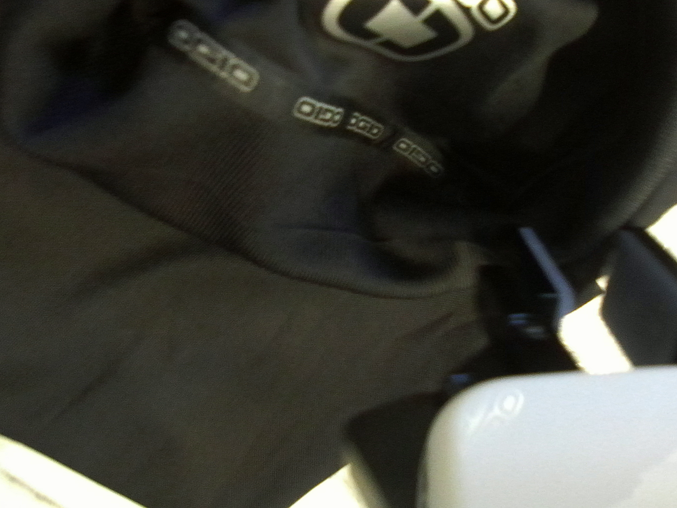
Give the depth of point column 551, row 288 relative to the camera. Give it in centimetres. ~11.6 cm
Give the depth of point column 31, row 378 relative to the camera. Give it in centimetres. ~20.5 cm
Give the depth of point column 135, row 315 relative to the camera. Give it in centimetres. ~20.2 cm
Give the depth of point column 407, row 382 relative to the camera. Give it in centimetres. ~23.3 cm
Give the depth of point column 649, row 385 relative to the camera. Give it in centimetres. ~7.3 cm
